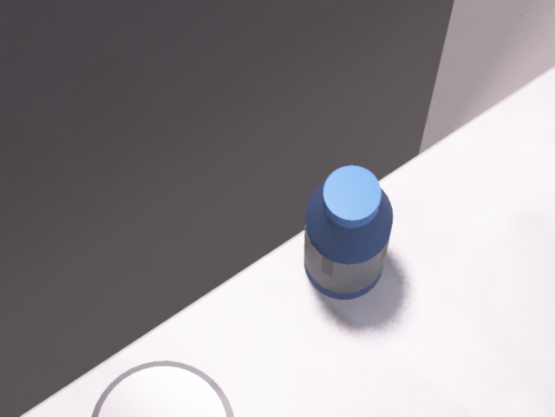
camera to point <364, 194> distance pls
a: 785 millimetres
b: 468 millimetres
a
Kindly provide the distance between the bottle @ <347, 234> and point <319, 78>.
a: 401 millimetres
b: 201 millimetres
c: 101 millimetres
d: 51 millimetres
a
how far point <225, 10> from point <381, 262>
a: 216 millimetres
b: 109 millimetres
a
